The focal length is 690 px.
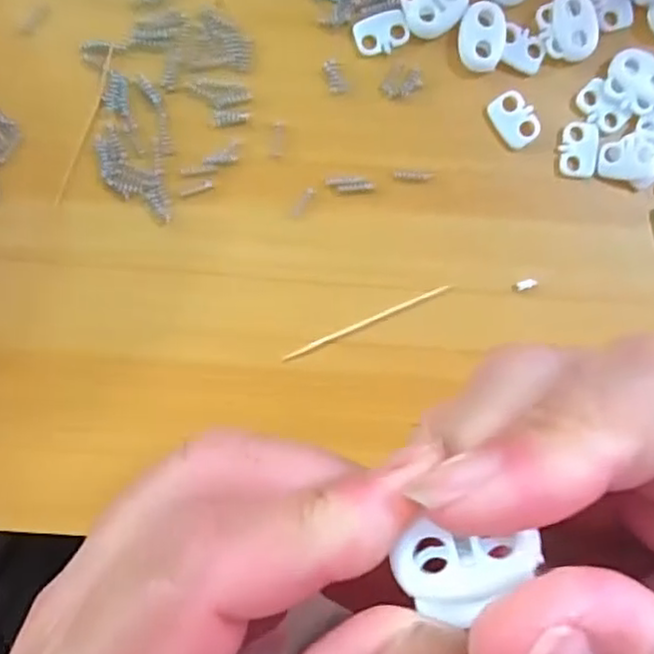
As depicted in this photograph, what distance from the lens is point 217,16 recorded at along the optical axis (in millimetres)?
233

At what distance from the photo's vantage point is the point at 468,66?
0.771 feet

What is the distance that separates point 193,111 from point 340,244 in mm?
67

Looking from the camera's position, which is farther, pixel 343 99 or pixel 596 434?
pixel 343 99

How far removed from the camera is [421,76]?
0.24 meters

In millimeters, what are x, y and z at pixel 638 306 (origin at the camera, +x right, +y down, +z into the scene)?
(107, -7, 237)

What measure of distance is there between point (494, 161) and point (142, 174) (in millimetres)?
119

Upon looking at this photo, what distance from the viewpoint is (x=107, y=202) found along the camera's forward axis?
235 millimetres

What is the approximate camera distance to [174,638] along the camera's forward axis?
97 mm

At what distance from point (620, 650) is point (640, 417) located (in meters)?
0.03

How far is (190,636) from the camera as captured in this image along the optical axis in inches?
3.84

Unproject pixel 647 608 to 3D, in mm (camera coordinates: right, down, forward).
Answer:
(47, 41, 100)

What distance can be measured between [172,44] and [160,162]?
40 mm

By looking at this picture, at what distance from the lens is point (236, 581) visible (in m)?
0.10

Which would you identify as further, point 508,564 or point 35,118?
point 35,118

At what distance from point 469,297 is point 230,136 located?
9.8 cm

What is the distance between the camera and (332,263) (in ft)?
0.78

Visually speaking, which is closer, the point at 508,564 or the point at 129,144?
the point at 508,564

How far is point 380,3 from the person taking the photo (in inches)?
9.22

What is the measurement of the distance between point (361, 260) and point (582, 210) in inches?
3.06

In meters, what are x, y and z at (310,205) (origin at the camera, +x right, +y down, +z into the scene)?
(-0.006, -0.041, 0.236)
